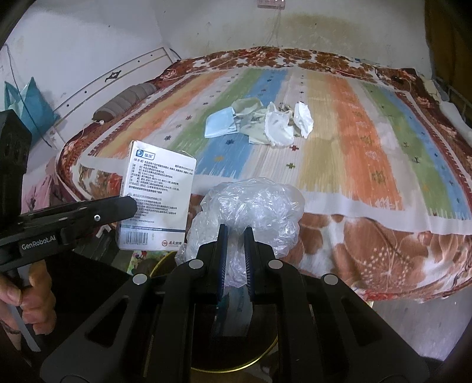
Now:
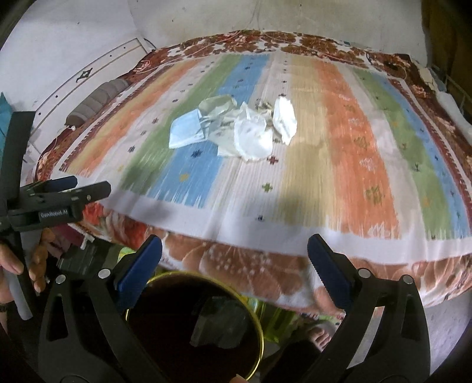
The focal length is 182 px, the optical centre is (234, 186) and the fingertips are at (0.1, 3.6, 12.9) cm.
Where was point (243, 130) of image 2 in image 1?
[272, 120]
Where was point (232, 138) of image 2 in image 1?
[263, 128]
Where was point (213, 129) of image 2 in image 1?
[244, 124]
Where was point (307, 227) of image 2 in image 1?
[324, 194]
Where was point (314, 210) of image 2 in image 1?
[329, 184]
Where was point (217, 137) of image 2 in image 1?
[248, 129]
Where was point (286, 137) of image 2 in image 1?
[305, 132]
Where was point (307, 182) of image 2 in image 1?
[322, 165]
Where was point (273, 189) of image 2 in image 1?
[295, 167]
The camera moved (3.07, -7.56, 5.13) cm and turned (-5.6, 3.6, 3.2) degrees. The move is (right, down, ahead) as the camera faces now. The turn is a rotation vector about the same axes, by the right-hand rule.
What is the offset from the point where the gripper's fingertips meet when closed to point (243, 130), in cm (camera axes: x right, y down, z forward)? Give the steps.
Match in image 1: (272, 120)
Lens distortion: too large to triangulate
Estimated depth ≈ 26.5 cm
Right of the camera ≈ 1.4 cm
Down from the camera ≈ -8.4 cm
From the fingertips = (right, down, depth) - fingertips = (1.4, -8.4, 26.5) - (0.1, 3.6, 12.9) = (1.3, -12.0, 13.6) cm
Would the fingertips close on that exact spot? no
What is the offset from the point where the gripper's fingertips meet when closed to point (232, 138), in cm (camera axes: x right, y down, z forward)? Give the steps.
Match in image 1: (263, 128)
Lens distortion: small
With the camera's turn undone = (263, 128) rotated by (5.6, -3.6, -3.2) degrees = (248, 107)
Shift in y = 107 - 138 = -31 px
Pixels from centre = 107 - 186 = -79 px
Depth = (focal length × move down - pixels from centre × move ahead) / shift = (182 × (-7.56) - (-79) × 5.13) / (-31) = (-1375.92 - (-405.27)) / (-31) = -970.65 / (-31) = 31.3 cm
Right of the camera = (x - centre x) × depth / focal length = (232 - 234) × 31.3 / 182 = -0.3 cm
Down from the camera = (y - centre y) × depth / focal length = (138 - 186) × 31.3 / 182 = -8.3 cm
From the fingertips = (right, down, depth) - fingertips = (-0.3, -8.3, 31.3) - (0.1, 3.6, 12.9) = (-0.4, -11.9, 18.4) cm
Would the fingertips close on that exact spot? no
